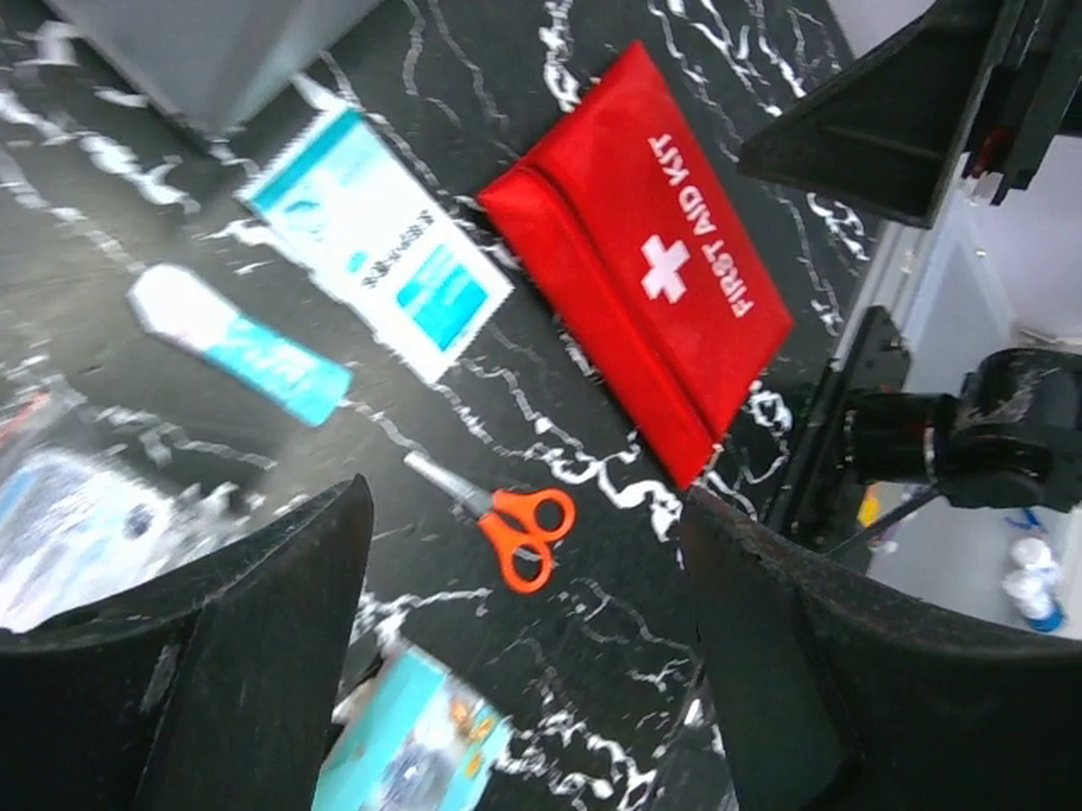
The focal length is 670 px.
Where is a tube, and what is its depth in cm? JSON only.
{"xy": [237, 347], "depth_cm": 22.7}
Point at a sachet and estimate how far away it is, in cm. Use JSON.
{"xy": [376, 245], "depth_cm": 25.8}
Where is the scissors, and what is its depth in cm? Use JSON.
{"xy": [508, 521], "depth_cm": 29.8}
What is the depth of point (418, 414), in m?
0.273
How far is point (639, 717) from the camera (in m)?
0.351
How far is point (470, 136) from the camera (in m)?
0.287
